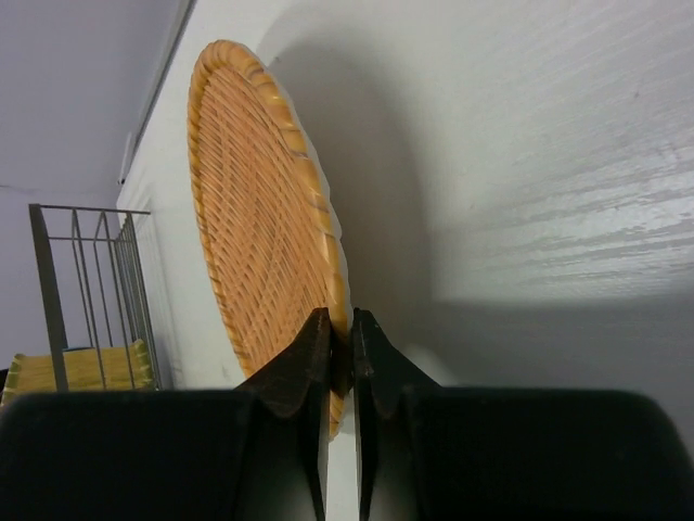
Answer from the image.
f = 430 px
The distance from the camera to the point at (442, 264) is 13.0 cm.
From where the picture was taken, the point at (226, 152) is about 21.2 cm away.
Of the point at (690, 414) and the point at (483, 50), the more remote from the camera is the point at (483, 50).
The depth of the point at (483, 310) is 12.0 cm.
